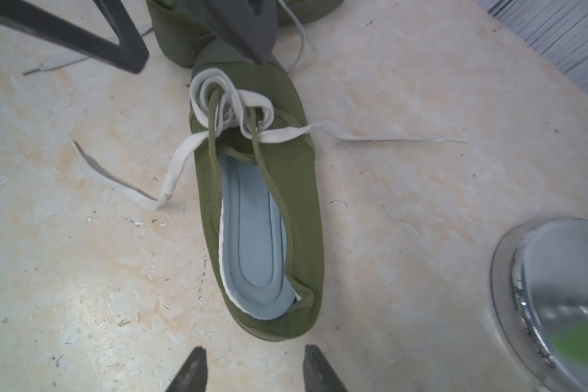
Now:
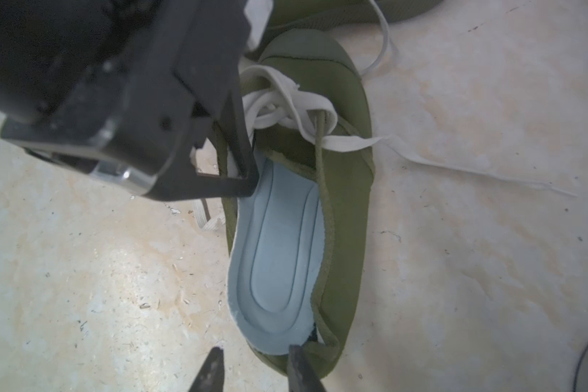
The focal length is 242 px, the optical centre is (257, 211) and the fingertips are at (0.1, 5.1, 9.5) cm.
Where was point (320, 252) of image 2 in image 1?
[284, 230]
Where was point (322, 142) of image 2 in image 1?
[259, 137]
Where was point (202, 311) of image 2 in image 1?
[184, 311]
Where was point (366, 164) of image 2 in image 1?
[308, 145]
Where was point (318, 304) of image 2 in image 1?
[290, 273]
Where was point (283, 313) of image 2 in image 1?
[271, 285]
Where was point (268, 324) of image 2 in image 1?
[262, 297]
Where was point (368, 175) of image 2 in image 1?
[311, 155]
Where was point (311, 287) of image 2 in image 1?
[284, 260]
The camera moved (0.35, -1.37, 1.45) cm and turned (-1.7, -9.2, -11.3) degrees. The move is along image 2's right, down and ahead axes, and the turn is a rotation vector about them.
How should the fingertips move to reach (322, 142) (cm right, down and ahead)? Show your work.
Match in image 1: (259, 137)
Lens distortion: small, but non-square pixels can throw off triangulation
Depth ≈ 14.9 cm
Right of the camera ≈ 4.0 cm
Down from the camera ≈ -4.0 cm
From the fingertips = (right, down, depth) - fingertips = (4.0, -4.0, 14.9) - (0.1, 5.1, 9.5) = (3.9, -9.1, 5.4) cm
Is that point where the fingertips would close? no
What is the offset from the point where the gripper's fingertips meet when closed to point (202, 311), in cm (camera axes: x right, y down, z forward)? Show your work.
Match in image 1: (184, 311)
Lens distortion: small
Without the rotation = (184, 311) rotated by (1.7, 9.2, 11.3) degrees = (209, 287)
Disparity in y = 287 - 311 = -24 px
Pixels from centre = 287 - 211 = 76 px
Depth = (focal length × move down - pixels from centre × move ahead) / disparity = (242 × (-1.37) - 76 × 1.45) / (-24) = (-331.54 - 110.2) / (-24) = -441.74 / (-24) = 18.4 cm
Right of the camera ≈ -4.2 cm
Down from the camera ≈ 7.0 cm
From the fingertips = (right, down, depth) - fingertips = (-4.2, 7.0, 18.4) - (0.1, 5.1, 9.5) = (-4.3, 1.9, 8.9) cm
Is that point where the fingertips would close? no
